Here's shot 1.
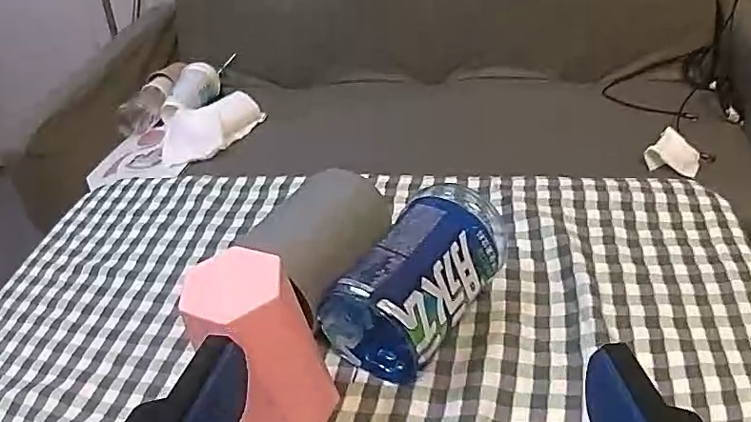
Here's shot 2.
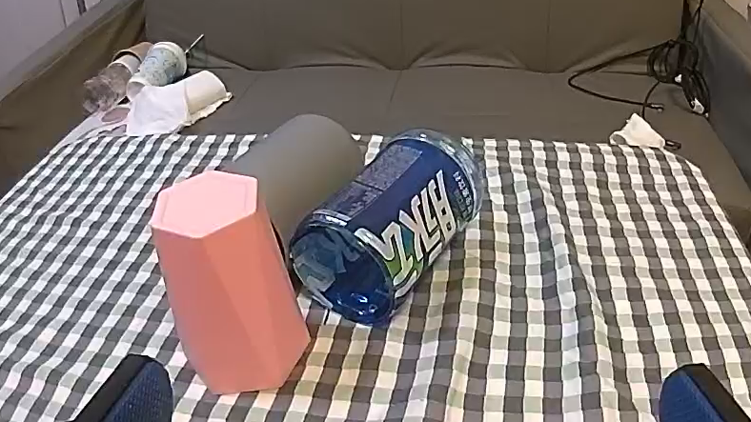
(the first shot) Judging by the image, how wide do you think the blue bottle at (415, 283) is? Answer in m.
Roughly 0.058 m.
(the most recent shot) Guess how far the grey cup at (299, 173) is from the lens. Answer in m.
Close to 0.329 m.
